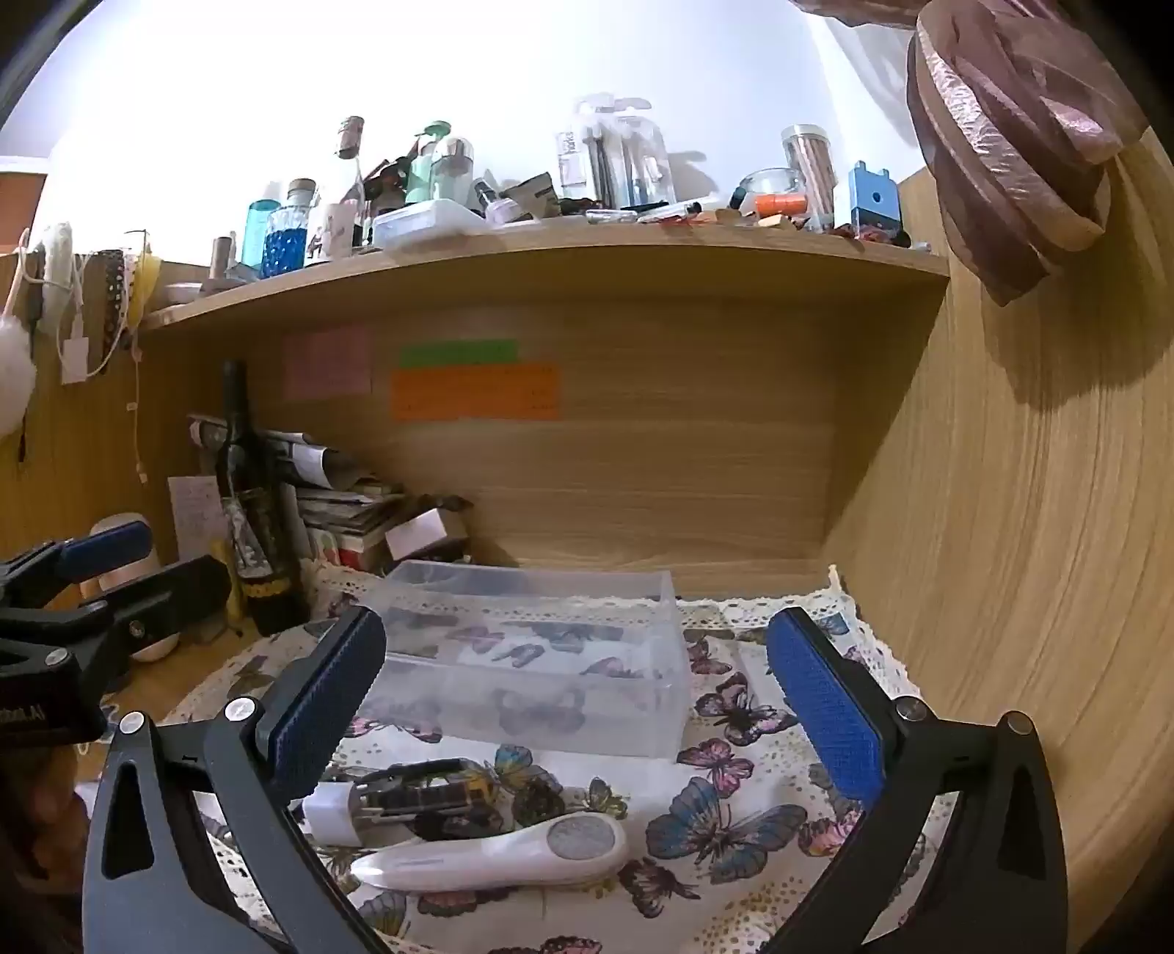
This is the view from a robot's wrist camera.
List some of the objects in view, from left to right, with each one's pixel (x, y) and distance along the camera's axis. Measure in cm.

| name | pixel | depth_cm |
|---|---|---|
| dark glass wine bottle | [267, 568] | 37.5 |
| blue glass bottle | [286, 235] | 30.0 |
| white plastic container | [432, 219] | 23.7 |
| small white box | [436, 527] | 46.4 |
| green sticky note | [455, 352] | 48.7 |
| orange sticky note | [525, 390] | 48.9 |
| white handheld device | [574, 848] | 17.2 |
| clear plastic bin | [592, 663] | 38.2 |

